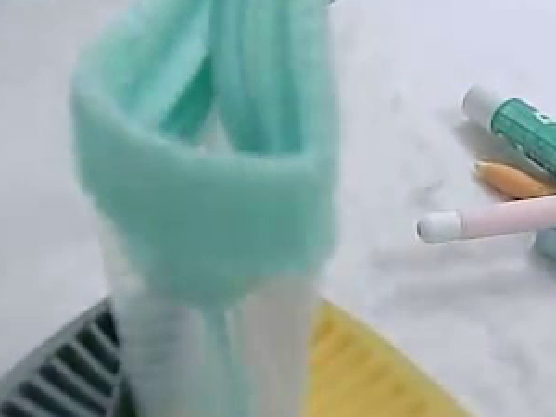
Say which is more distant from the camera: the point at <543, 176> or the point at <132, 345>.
The point at <543, 176>.

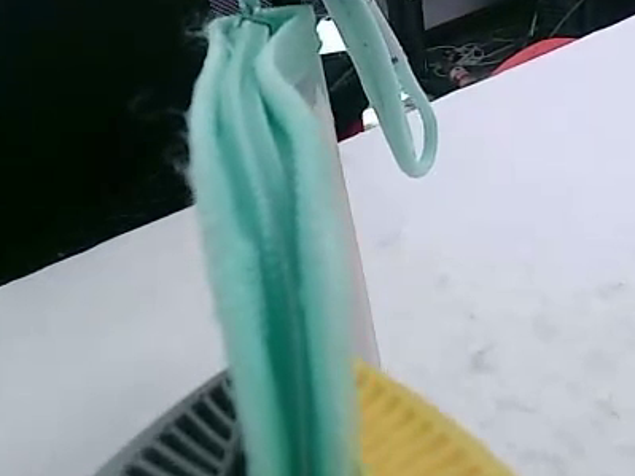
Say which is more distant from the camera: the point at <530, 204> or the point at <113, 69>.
The point at <113, 69>.

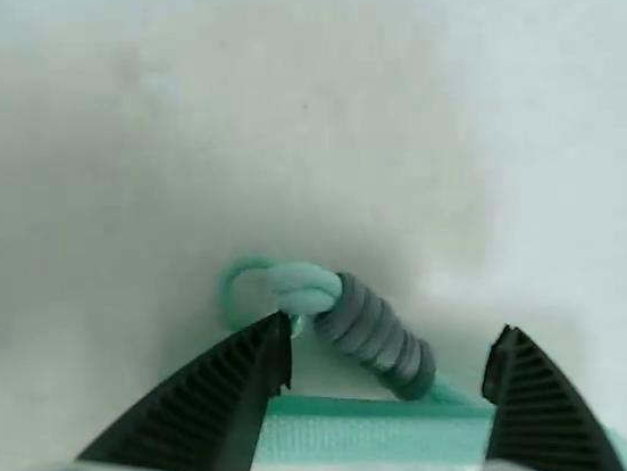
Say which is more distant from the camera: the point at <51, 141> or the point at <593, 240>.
The point at <593, 240>.

